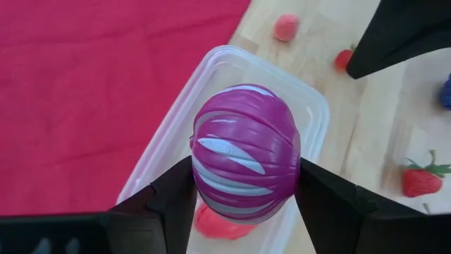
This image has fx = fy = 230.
<question>To put a marker next to the purple-and-white striped ball on the side nearest the strawberry near (340, 57), should it go on the right or left of the purple-and-white striped ball in the photo?
(A) right (B) left</question>
<answer>A</answer>
<question>Would the strawberry near (340, 57) sit on the right once the photo is rotated through 180 degrees?
(A) no (B) yes</question>
<answer>A</answer>
